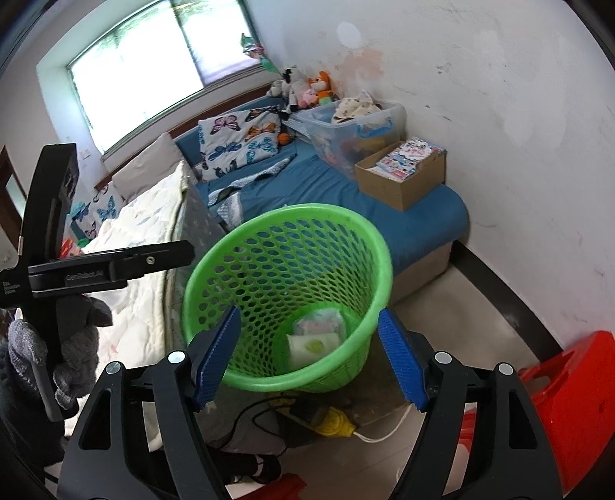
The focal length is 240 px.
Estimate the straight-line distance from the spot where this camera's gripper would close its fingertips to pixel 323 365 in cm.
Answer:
8.3

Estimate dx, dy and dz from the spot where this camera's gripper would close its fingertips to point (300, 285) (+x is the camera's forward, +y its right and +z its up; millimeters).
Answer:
(329, -18, -35)

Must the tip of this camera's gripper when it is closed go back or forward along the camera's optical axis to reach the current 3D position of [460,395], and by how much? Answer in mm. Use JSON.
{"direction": "back", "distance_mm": 76}

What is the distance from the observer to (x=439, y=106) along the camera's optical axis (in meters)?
0.579

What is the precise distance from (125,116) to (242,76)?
1.332 metres

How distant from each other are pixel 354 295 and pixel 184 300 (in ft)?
0.924

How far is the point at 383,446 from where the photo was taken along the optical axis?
385 mm

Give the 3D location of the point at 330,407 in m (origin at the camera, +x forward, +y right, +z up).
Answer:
(0.324, 0.035, -0.260)

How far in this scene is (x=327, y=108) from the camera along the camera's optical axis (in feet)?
3.359

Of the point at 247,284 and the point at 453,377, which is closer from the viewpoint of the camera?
the point at 453,377

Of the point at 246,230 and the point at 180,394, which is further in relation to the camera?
the point at 246,230

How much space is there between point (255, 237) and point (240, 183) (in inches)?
36.01

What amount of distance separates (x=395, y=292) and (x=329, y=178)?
0.517 m

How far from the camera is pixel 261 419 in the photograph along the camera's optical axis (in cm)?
29.2

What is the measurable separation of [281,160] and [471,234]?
3.199 ft

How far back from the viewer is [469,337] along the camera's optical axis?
65.8 cm

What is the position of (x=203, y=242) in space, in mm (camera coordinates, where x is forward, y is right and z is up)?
(498, -237, 14)

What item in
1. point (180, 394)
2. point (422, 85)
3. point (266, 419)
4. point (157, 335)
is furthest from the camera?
point (422, 85)

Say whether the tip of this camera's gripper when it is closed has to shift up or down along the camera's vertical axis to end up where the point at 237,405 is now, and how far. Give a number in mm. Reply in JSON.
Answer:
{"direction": "down", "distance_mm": 169}

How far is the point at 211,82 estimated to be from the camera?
1841 mm

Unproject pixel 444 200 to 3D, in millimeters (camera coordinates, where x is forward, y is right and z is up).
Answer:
(679, 444, 158)

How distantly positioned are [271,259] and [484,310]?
82.0 cm

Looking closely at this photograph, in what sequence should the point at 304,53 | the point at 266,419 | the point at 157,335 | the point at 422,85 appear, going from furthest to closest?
the point at 304,53 > the point at 422,85 > the point at 266,419 > the point at 157,335

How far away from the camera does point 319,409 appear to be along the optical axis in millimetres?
288

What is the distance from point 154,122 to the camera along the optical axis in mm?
1764

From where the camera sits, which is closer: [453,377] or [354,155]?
[453,377]

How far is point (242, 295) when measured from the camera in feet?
1.280
